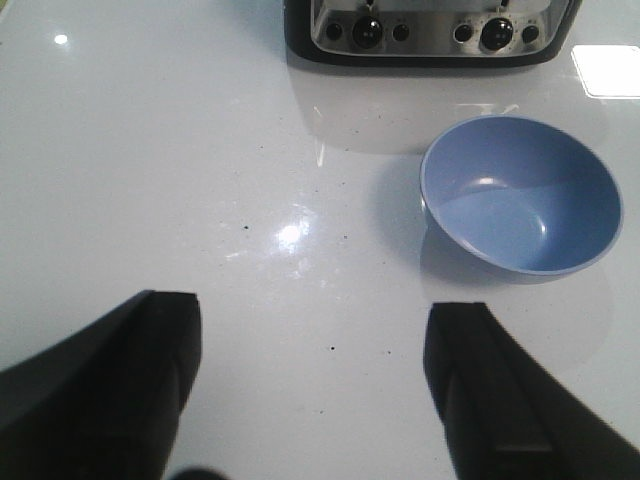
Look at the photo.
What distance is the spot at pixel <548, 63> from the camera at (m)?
0.490 m

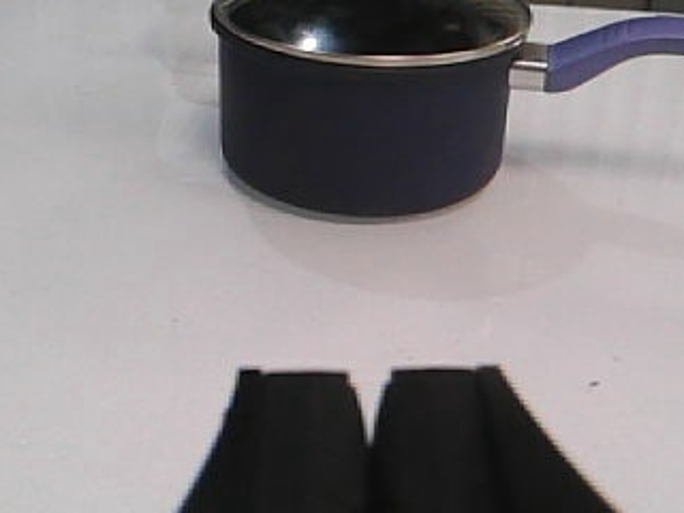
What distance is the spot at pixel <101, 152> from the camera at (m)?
0.603 m

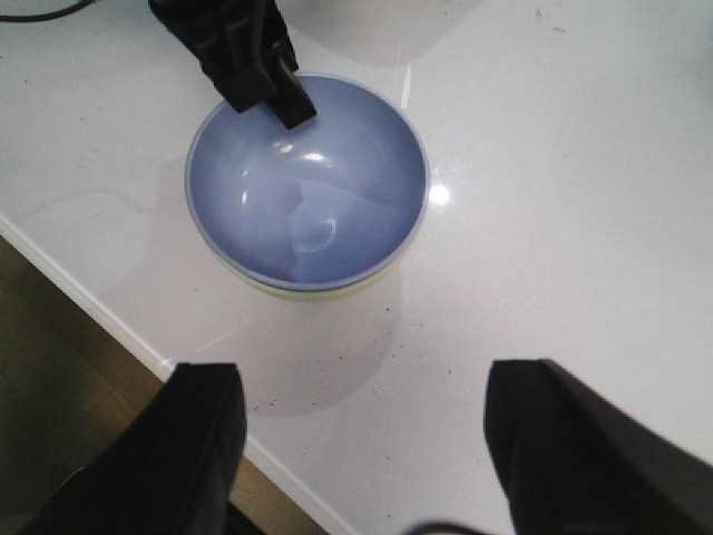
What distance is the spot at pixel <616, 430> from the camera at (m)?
0.084 m

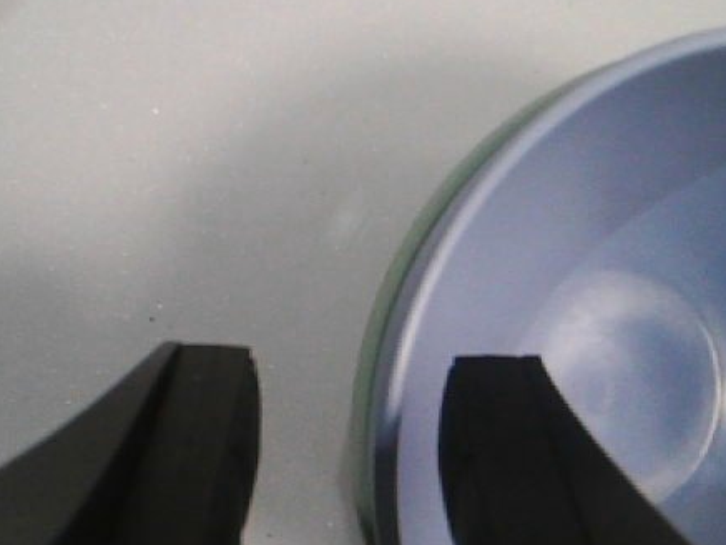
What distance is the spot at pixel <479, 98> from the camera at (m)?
0.190 m

